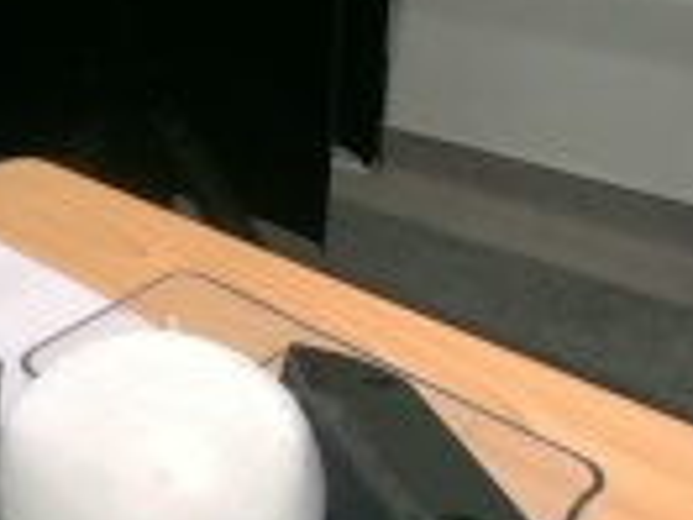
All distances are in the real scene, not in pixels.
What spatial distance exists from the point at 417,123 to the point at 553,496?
1.83 metres

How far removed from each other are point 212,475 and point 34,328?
403mm

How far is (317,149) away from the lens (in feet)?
5.11

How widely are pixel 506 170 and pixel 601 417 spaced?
150.9 centimetres

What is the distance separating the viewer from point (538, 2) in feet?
5.99

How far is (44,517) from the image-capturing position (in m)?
0.09

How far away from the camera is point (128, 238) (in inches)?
22.68

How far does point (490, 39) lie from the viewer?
1.90 meters

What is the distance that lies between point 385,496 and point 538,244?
1.76m

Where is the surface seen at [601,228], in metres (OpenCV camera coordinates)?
(0.360, -0.040, 1.875)

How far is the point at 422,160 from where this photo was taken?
2.05m

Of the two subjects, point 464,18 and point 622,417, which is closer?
point 622,417

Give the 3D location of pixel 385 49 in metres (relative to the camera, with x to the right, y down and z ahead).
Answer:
(0.050, -0.345, 2.027)

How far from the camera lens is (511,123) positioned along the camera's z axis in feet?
6.35

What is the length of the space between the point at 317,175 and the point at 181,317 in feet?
4.17

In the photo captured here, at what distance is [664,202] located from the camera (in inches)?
71.06

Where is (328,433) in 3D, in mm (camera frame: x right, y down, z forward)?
(-2, 14, 93)

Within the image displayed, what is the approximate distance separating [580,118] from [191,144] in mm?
604

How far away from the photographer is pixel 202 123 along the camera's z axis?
158.0 cm
